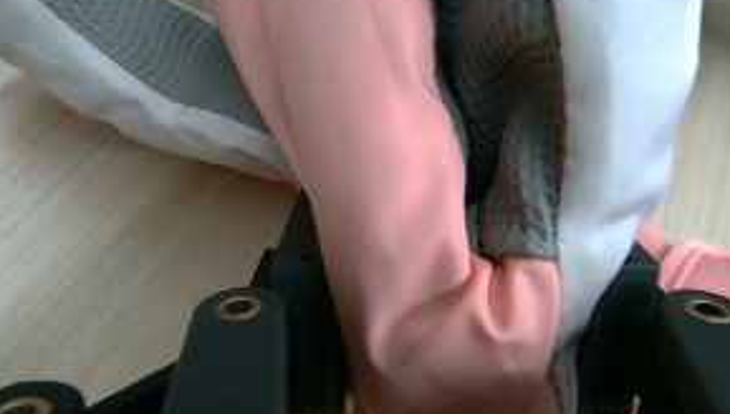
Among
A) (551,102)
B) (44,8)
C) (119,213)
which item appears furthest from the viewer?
(119,213)

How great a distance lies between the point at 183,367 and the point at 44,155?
3.08 inches

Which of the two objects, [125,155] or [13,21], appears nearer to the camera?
[13,21]

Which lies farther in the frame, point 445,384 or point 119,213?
point 119,213

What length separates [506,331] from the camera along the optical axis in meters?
0.07

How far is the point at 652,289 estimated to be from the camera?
74 mm

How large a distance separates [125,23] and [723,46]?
0.28m

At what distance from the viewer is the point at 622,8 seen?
0.188ft

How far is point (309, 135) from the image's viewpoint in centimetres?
7.0

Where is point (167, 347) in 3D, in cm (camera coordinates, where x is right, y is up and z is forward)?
(-4.0, -2.9, 11.6)

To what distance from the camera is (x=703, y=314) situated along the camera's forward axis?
7.1 centimetres

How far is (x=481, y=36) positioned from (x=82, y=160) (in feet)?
0.30

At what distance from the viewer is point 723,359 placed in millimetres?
60

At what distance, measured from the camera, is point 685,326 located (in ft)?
0.22

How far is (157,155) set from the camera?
5.00 inches

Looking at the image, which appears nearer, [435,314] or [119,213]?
[435,314]

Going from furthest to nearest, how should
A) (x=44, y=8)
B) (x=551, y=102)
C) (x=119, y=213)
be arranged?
(x=119, y=213)
(x=44, y=8)
(x=551, y=102)

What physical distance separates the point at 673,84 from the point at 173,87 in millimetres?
76

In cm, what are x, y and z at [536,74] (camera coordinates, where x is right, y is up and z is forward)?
(2.1, 1.6, 6.4)

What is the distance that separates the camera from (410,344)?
0.229 feet

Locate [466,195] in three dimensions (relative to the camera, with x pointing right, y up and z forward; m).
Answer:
(0.015, 0.002, 0.078)
